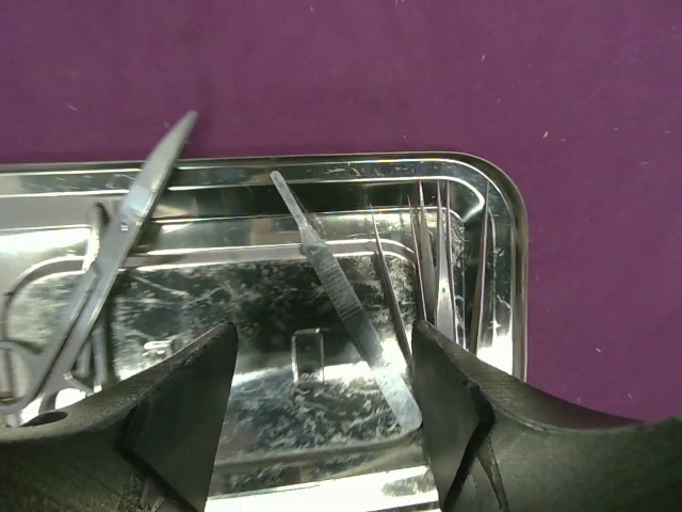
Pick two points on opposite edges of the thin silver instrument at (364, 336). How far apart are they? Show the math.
True size ≈ 12.5 cm
Edge pixels: (272, 171), (416, 428)
Size in the image = √((416 − 272)² + (428 − 171)²) = 295 px
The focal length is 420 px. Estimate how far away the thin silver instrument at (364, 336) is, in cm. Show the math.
Depth = focal length × true size ÷ size in the image = 420 × 12.5 ÷ 295 = 17.8 cm
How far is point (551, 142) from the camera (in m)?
0.179
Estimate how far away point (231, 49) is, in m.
0.156
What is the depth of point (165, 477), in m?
0.088
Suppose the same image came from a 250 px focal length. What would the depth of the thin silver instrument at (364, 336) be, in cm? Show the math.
Depth = focal length × true size ÷ size in the image = 250 × 12.5 ÷ 295 = 10.6 cm
